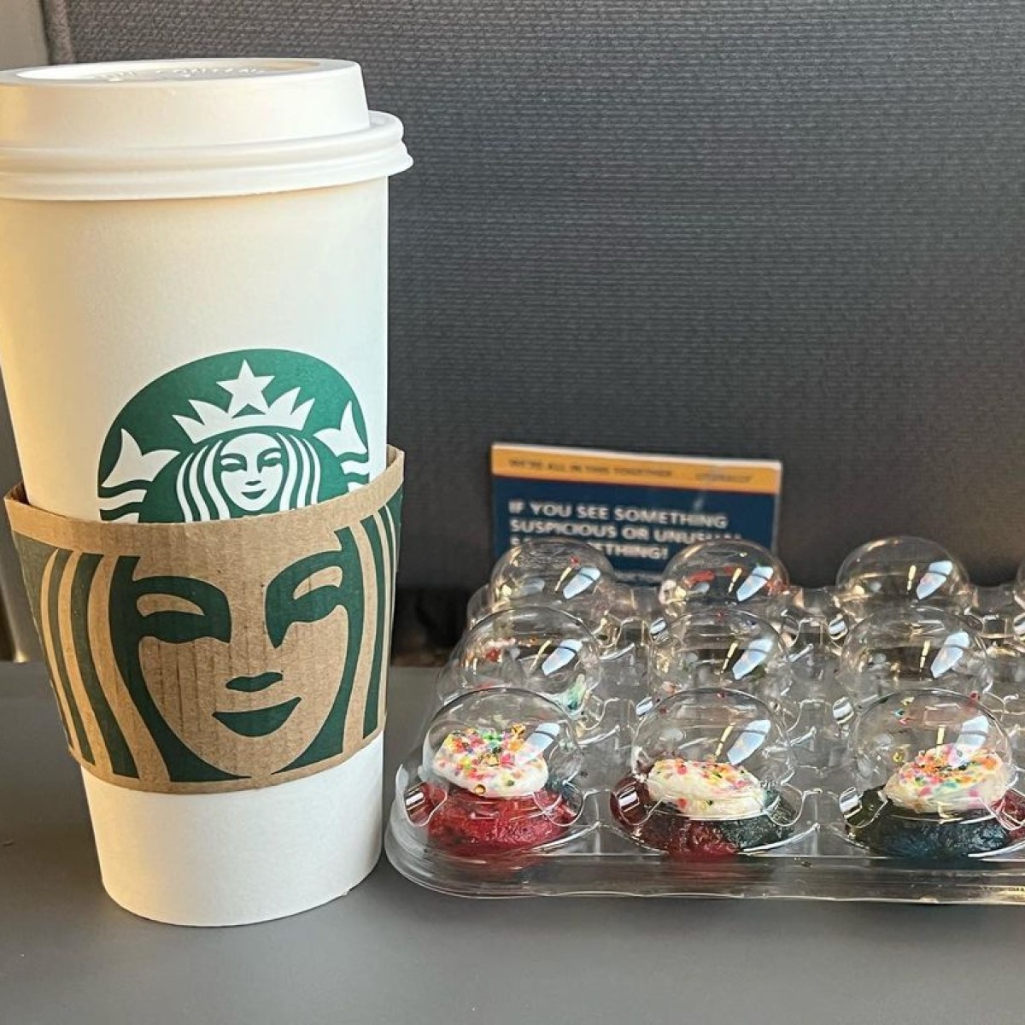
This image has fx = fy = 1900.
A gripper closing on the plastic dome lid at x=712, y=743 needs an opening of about 33 mm.
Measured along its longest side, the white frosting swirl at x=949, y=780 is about 26 mm.
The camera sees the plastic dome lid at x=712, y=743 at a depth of 401 mm.
